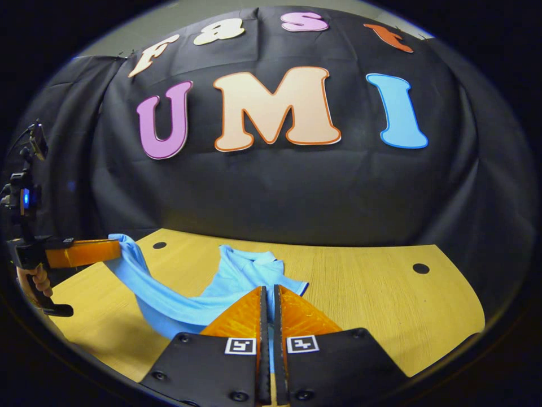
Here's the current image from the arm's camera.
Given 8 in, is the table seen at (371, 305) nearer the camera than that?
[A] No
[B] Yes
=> [A]
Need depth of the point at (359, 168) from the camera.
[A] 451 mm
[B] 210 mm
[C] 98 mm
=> [A]
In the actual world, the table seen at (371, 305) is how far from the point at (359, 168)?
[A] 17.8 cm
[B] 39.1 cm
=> [B]
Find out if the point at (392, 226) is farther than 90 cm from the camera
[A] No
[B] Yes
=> [A]
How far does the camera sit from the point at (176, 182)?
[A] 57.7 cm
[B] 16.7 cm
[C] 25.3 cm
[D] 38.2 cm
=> [A]
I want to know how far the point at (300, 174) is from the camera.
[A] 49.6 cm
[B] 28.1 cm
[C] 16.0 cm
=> [A]
